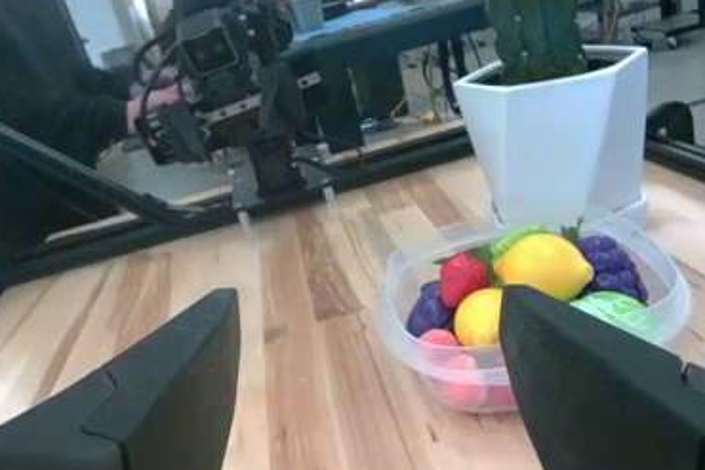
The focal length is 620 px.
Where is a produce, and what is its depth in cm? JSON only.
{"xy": [618, 276], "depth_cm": 36.4}
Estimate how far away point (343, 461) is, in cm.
34.6
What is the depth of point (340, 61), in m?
1.13
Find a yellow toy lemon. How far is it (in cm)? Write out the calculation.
Position in the image: (545, 265)
Opposite edges: (508, 252), (592, 277)
Apparent size = sqrt((592 - 508)^2 + (277 - 252)^2) = 88 px
True size: about 4.8 cm
Depth = focal length * true size / apparent size = 620 * 4.8 / 88 = 33.8 cm
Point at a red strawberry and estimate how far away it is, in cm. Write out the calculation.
Position in the image: (465, 273)
Opposite edges: (440, 290), (484, 263)
Apparent size = sqrt((484 - 440)^2 + (290 - 263)^2) = 52 px
True size: about 3.3 cm
Depth = focal length * true size / apparent size = 620 * 3.3 / 52 = 39.3 cm
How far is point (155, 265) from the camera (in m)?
0.70
